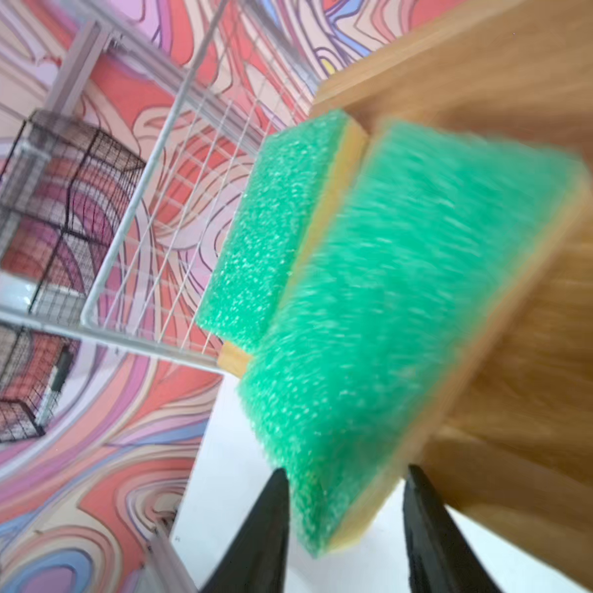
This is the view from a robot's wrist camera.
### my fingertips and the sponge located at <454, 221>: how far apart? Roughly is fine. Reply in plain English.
Straight-line range from the fingertips to the sponge located at <454, 221>: 8 cm.

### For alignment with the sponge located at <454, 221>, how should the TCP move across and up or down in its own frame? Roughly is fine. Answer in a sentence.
To line the gripper up with the sponge located at <454, 221> in its own frame, it should move 3 cm to the right and 6 cm up.

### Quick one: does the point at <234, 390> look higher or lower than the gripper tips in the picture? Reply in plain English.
The point at <234, 390> is higher in the picture.

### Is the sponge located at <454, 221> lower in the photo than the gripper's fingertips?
No.

